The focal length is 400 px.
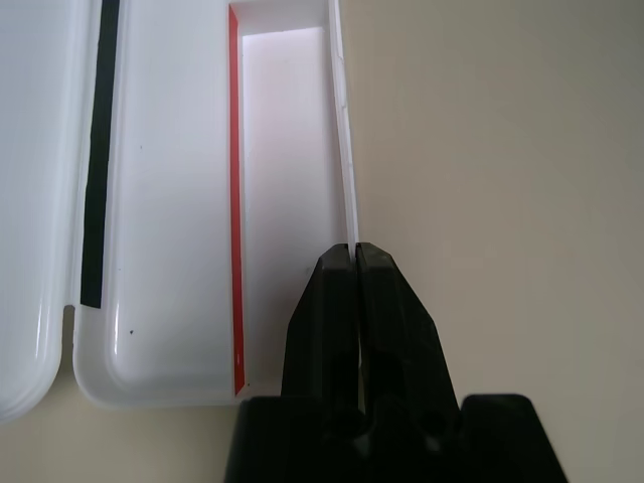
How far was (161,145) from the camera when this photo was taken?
0.14m

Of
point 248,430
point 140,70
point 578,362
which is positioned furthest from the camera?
point 140,70

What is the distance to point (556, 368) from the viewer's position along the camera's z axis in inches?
4.64

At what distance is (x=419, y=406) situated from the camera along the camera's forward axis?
0.211ft

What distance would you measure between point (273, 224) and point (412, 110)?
63 millimetres

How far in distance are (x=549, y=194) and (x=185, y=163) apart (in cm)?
12.2

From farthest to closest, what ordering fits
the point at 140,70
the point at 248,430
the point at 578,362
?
the point at 140,70
the point at 578,362
the point at 248,430

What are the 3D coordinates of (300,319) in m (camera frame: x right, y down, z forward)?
(-0.005, 0.016, 0.085)

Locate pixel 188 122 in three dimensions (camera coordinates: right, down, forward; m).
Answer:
(-0.046, -0.042, 0.138)

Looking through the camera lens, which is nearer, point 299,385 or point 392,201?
point 299,385

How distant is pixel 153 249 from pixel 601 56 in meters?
0.17

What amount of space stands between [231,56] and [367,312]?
0.11m

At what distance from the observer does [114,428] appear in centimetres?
12.1

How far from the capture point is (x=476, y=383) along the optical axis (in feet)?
0.39

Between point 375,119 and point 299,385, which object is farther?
point 375,119

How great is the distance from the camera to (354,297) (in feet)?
0.29

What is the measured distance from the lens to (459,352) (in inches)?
4.75

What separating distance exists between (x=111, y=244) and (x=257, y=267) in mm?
50

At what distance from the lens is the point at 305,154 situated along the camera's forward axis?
0.442 feet

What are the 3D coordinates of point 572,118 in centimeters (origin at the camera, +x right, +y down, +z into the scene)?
(8.6, -4.3, 13.6)

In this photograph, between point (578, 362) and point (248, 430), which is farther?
point (578, 362)

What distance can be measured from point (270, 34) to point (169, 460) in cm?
14.9

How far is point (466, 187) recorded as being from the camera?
0.13 meters
